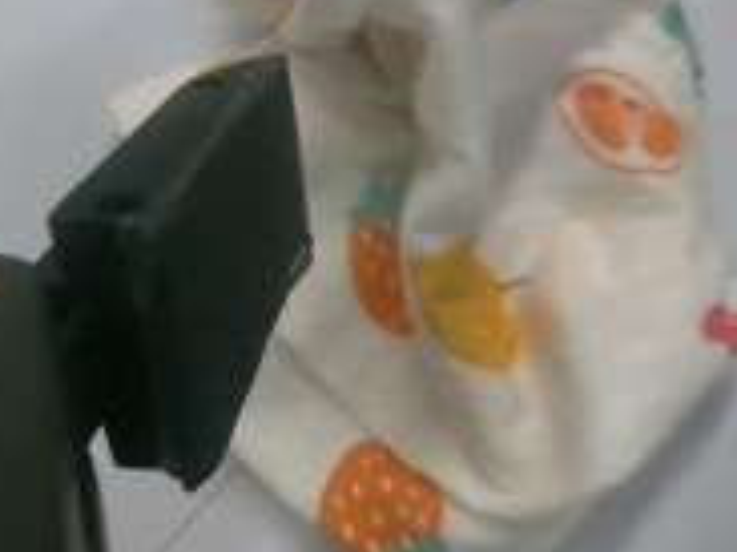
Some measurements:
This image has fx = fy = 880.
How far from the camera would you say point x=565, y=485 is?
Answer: Approximately 14.2 centimetres.
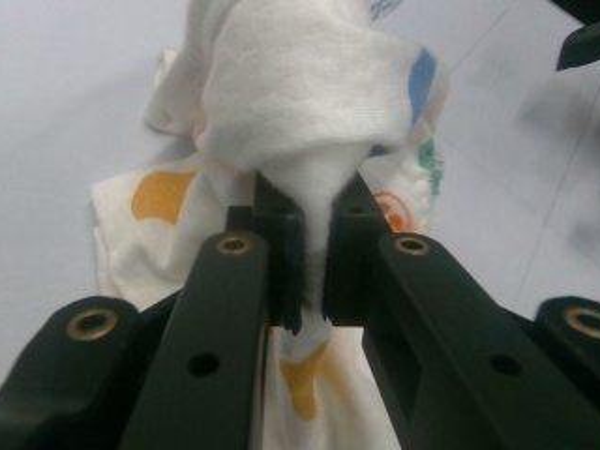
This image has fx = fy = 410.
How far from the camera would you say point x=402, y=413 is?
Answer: Approximately 7.4 centimetres.
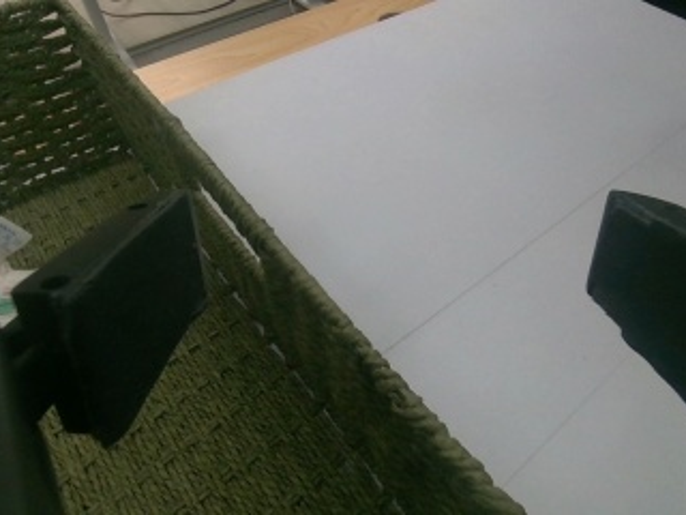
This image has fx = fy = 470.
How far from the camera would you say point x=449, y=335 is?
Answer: Approximately 27.5 centimetres.
